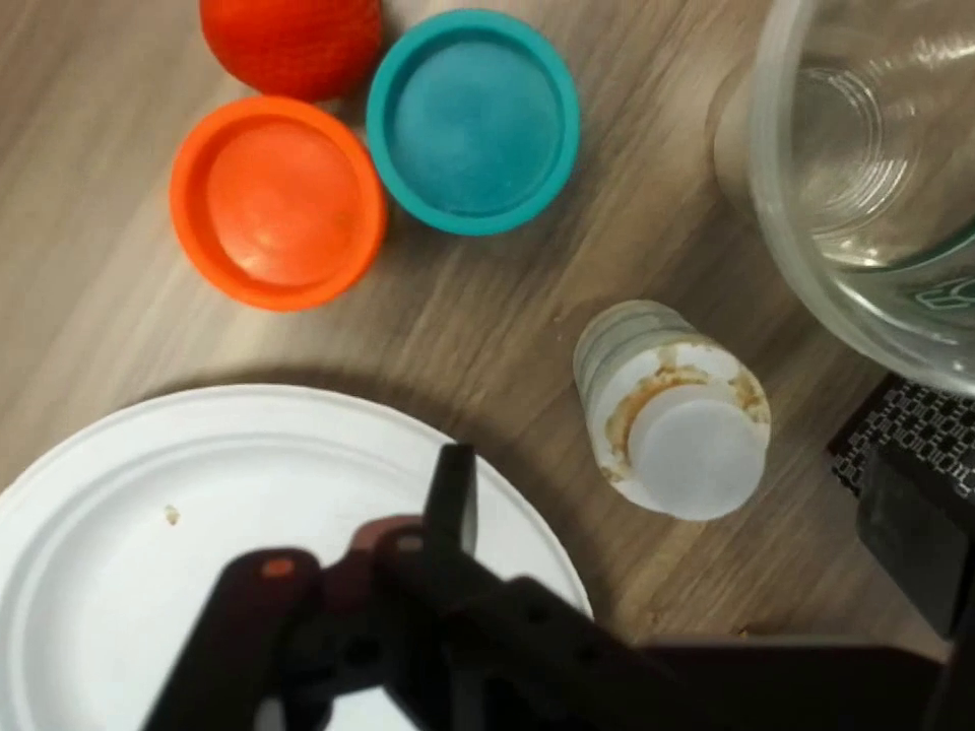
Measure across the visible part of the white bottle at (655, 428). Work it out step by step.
Physical span ~ 4.1 cm
Endpoints: (613, 485), (718, 345)
Span in pixels = sqrt((718 - 613)**2 + (485 - 345)**2) = 175 px
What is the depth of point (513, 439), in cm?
25.2
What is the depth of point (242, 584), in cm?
10.4
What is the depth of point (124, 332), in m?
0.241
